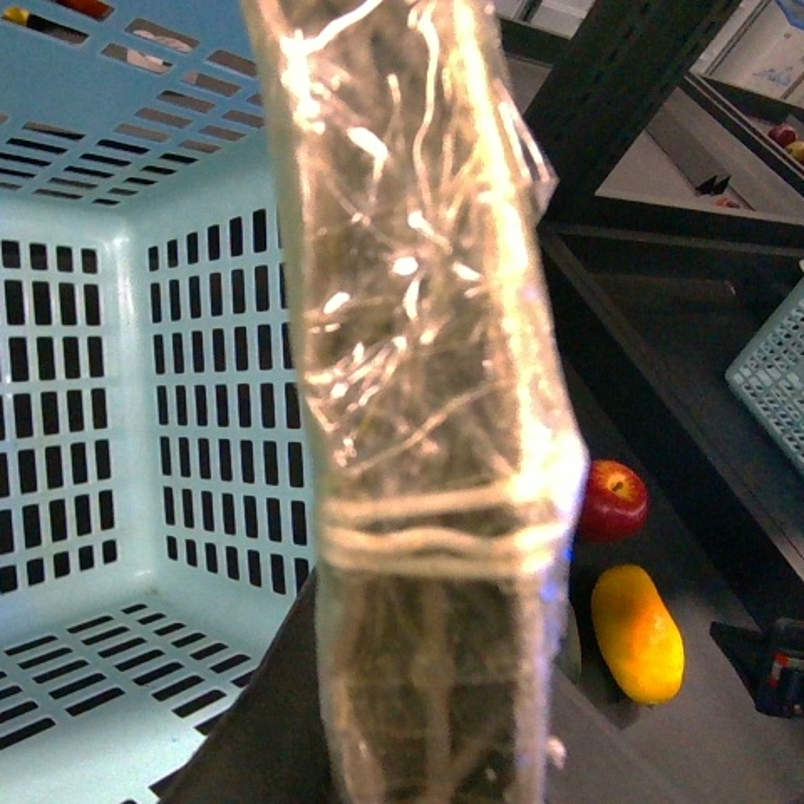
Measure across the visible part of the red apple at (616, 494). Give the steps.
True span ≈ 7.9 cm
Opposite edges: (607, 542), (623, 465)
Apparent span = √((623 − 607)² + (542 − 465)²) = 79 px
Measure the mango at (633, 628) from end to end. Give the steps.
True span ≈ 12.0 cm
Opposite edges: (605, 571), (668, 698)
Apparent span = √((668 − 605)² + (698 − 571)²) = 142 px
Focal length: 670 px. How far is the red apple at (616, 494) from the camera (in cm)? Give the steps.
Depth = focal length × true span / apparent span = 670 × 7.9 / 79 = 67.0 cm
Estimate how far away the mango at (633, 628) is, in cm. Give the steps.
Depth = focal length × true span / apparent span = 670 × 12.0 / 142 = 56.6 cm
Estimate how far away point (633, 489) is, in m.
0.659
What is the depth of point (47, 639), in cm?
30.6
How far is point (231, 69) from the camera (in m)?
0.209
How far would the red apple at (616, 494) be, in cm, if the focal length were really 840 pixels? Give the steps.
Depth = focal length × true span / apparent span = 840 × 7.9 / 79 = 84.0 cm
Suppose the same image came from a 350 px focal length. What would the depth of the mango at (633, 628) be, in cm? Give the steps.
Depth = focal length × true span / apparent span = 350 × 12.0 / 142 = 29.6 cm
